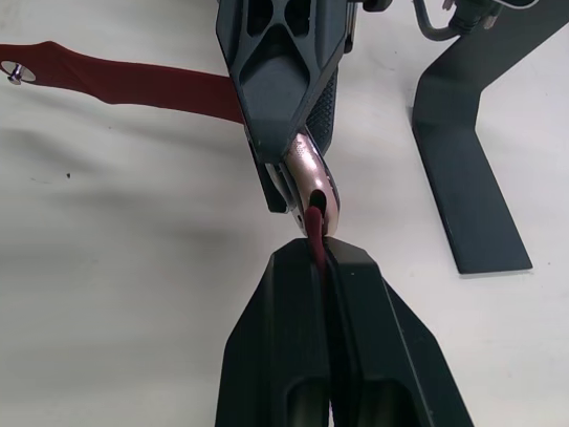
Prompt: In terms of distance from the camera, does point 347,299 exceed point 458,289?
A. Yes
B. No
Response: B. No

Prompt: What's the camera depth reading for point 81,77?
A. 6.0 cm
B. 12.7 cm
Response: B. 12.7 cm

Prompt: Would you say point 462,97 or point 20,79 is farther from the camera?
A. point 462,97
B. point 20,79
Response: A. point 462,97

Prompt: What's the depth of point 368,133 in this frame?
A. 13.7 cm
B. 23.6 cm
C. 7.9 cm
Response: B. 23.6 cm

Prompt: In this picture, how far from the camera is point 554,276?
A. 39.2 cm
B. 25.0 cm
Response: B. 25.0 cm

Prompt: Point 368,133 from point 347,299, distance?
A. 18.1 cm
B. 8.7 cm
C. 2.0 cm
D. 4.1 cm
Response: A. 18.1 cm

Prompt: Find the real distance, not the image one, between point 81,77 and point 554,276.
A. 7.2 cm
B. 3.7 cm
C. 27.0 cm
D. 13.9 cm
Response: C. 27.0 cm

